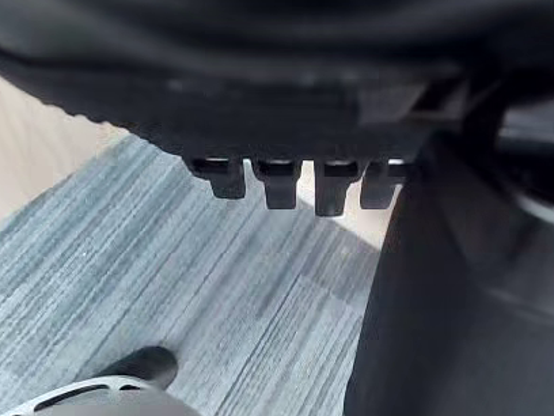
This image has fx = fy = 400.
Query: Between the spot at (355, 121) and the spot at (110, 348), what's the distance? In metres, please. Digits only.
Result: 0.57
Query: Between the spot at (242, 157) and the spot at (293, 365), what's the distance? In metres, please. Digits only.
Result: 0.55
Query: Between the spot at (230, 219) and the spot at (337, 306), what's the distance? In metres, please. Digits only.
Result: 0.22
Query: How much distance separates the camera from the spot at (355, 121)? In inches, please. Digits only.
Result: 2
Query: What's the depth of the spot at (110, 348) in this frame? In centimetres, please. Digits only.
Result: 54
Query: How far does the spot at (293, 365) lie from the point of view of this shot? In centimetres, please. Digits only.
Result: 58
